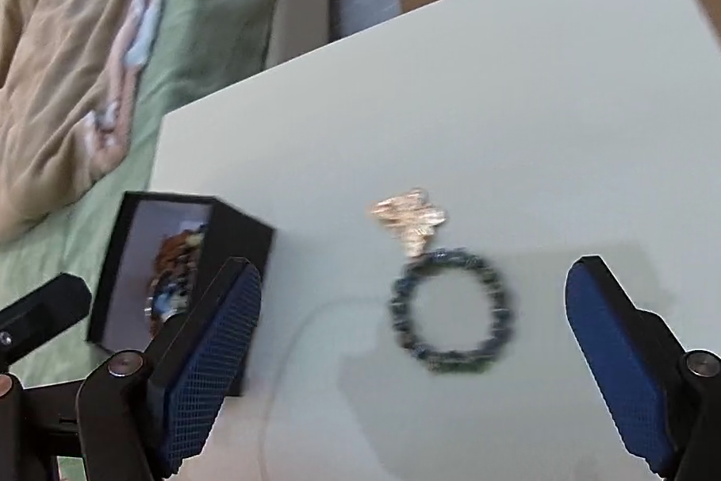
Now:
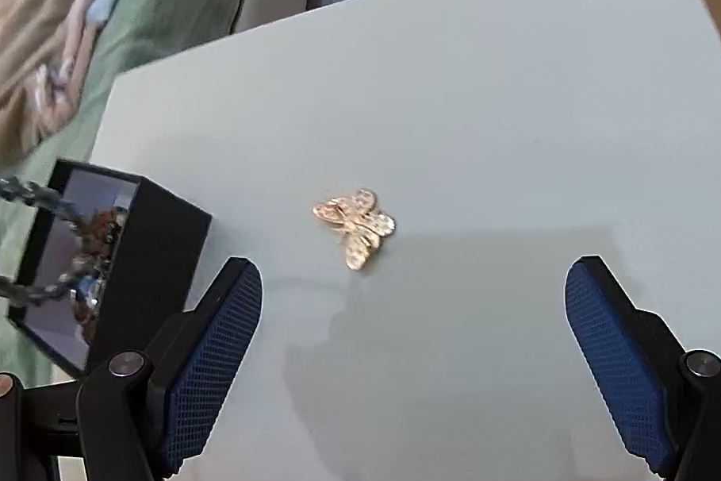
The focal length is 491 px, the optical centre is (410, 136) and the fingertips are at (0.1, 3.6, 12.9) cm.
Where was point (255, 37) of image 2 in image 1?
[293, 67]
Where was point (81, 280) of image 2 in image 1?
[156, 299]
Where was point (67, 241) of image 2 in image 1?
[140, 265]
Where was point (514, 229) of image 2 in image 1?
[549, 216]
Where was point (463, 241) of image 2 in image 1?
[506, 226]
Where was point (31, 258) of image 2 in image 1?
[106, 283]
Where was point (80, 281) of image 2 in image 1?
[155, 299]
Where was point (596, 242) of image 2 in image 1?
[620, 228]
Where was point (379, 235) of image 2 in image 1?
[432, 225]
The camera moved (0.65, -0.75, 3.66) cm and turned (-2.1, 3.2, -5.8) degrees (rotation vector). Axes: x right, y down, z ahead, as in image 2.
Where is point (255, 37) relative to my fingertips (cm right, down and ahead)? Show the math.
Same point in image 1: (293, 67)
Lens distortion: too large to triangulate
Depth ≈ 32.8 cm
Right of the camera ≈ -10.9 cm
Down from the camera ≈ -7.0 cm
Offset = (right, down, depth) − fingertips = (-10.9, -7.0, 32.8) − (0.1, 3.6, 12.9) = (-11.0, -10.6, 19.9) cm
Between the fingers? no
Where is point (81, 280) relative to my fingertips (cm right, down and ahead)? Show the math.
Same point in image 1: (156, 299)
Lens distortion: too large to triangulate
Depth ≈ 24.1 cm
Right of the camera ≈ -20.1 cm
Down from the camera ≈ 8.8 cm
Offset = (right, down, depth) − fingertips = (-20.1, 8.8, 24.1) − (0.1, 3.6, 12.9) = (-20.2, 5.2, 11.2) cm
Between the fingers? no
